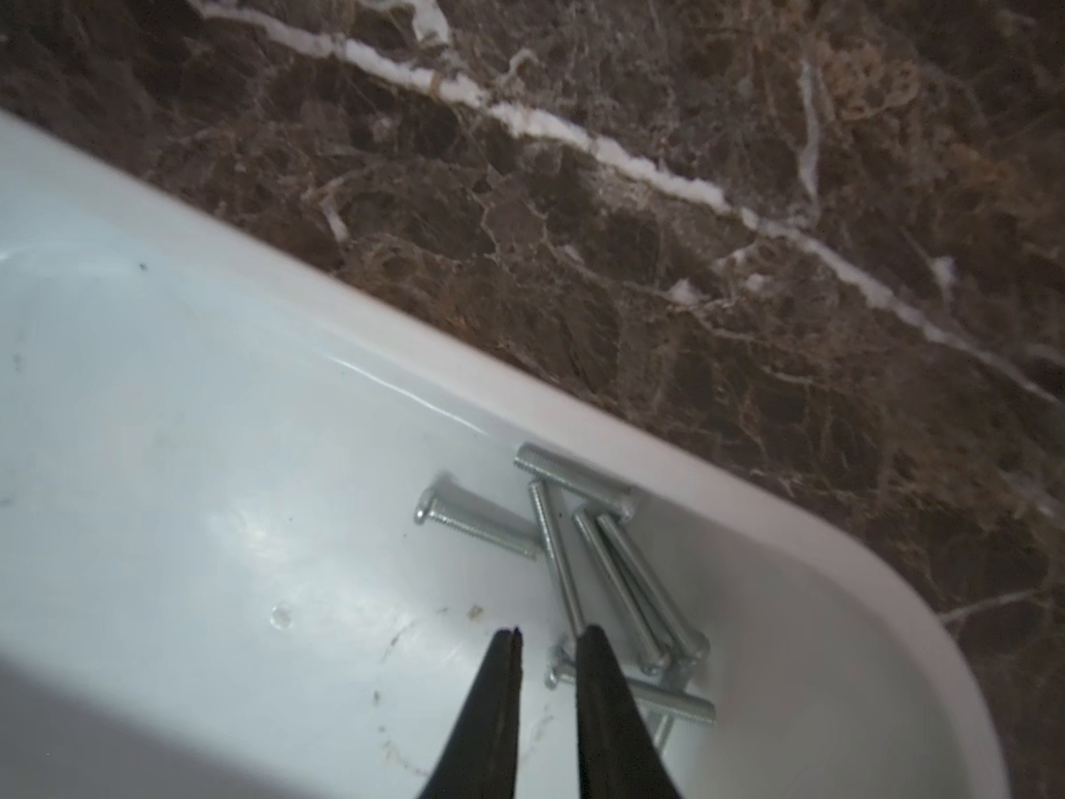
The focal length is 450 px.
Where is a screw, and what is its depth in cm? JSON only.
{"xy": [438, 509], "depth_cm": 11.9}
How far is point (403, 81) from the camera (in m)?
0.116
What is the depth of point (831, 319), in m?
0.122
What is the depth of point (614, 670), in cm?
8.1
